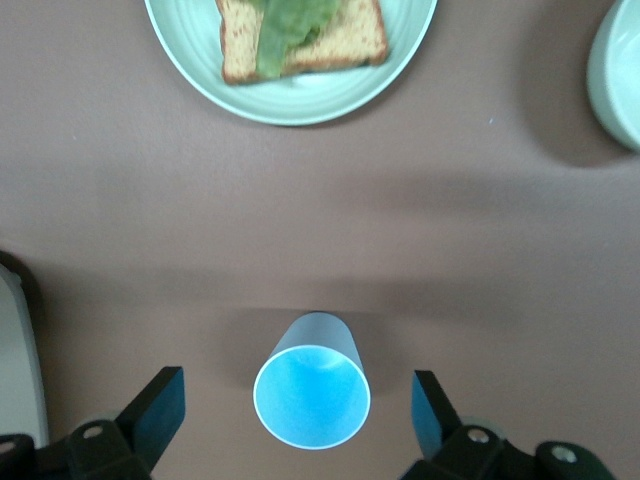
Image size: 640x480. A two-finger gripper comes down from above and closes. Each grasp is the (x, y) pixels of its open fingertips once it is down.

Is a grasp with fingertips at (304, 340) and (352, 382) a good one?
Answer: No

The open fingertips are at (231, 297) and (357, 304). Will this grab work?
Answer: No

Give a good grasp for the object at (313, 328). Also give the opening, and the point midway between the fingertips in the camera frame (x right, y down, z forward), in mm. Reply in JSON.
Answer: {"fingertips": [[253, 366], [375, 383]], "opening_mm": 90, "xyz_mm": [-6, 95, 283]}

